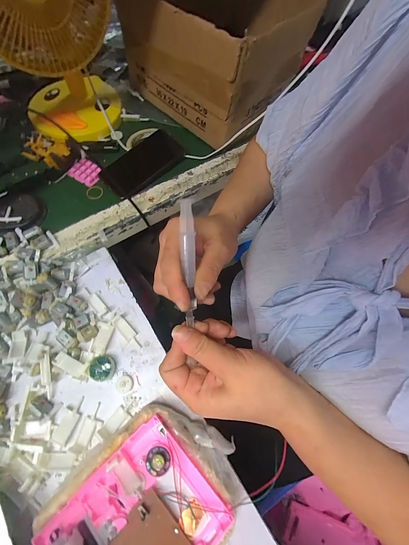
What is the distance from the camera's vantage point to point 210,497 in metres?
0.255

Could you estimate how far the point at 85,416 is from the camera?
0.298 m

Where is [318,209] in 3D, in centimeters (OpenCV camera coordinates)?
(10.2, -5.7, 21.9)

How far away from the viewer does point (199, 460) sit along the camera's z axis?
0.265 m

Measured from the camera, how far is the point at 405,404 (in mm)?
175

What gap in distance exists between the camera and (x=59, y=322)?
1.061 feet

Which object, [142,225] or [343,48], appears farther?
[142,225]

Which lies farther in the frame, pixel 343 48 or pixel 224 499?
pixel 224 499

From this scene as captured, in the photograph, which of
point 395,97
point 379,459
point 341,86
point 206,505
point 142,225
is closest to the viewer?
point 395,97

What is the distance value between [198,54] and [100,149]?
0.812ft

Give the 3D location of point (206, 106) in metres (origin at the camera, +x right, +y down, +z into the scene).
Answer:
(0.001, -0.312, 0.439)

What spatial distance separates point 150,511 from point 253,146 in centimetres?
47.7

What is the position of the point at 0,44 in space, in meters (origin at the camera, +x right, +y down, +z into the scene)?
(-0.298, -0.332, 0.321)

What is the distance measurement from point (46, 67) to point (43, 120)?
0.133 metres

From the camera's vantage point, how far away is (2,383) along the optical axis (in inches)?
11.54

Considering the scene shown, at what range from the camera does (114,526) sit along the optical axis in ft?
0.786

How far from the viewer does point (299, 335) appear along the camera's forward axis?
241 millimetres

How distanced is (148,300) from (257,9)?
0.971 metres

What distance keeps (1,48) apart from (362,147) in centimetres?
49.9

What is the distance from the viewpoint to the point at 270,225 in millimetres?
276

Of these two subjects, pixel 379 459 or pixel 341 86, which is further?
pixel 379 459

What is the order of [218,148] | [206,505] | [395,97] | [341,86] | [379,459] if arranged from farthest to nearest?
[218,148] > [206,505] > [379,459] > [341,86] > [395,97]

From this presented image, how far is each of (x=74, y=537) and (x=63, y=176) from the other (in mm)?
524
